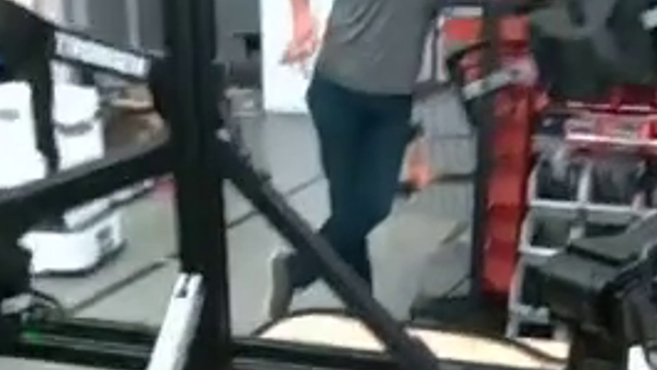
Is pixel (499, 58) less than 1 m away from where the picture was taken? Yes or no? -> yes
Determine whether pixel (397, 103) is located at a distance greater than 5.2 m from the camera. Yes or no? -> no
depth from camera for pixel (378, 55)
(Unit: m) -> 2.5 m
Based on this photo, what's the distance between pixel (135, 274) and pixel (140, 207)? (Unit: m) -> 0.7 m
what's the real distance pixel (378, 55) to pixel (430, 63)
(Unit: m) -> 0.2 m
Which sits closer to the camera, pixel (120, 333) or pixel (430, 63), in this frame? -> pixel (120, 333)
